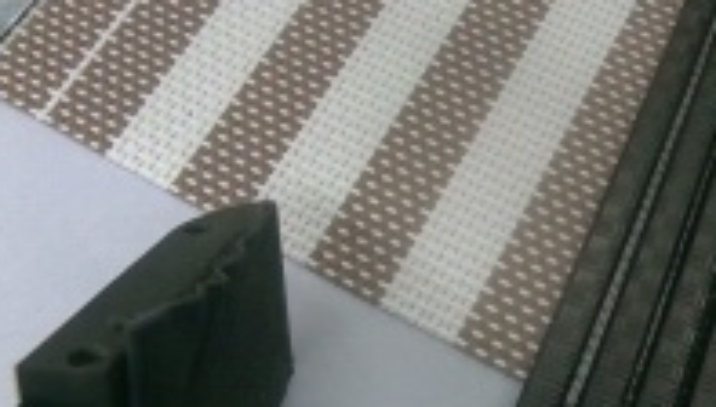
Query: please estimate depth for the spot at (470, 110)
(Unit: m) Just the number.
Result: 0.112
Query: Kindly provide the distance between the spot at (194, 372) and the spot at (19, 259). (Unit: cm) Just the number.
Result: 5.3
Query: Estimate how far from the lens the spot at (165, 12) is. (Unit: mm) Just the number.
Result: 127
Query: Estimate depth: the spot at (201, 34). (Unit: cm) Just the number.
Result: 12.5
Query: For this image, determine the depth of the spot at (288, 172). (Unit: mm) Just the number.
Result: 114
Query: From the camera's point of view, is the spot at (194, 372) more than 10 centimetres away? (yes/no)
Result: no
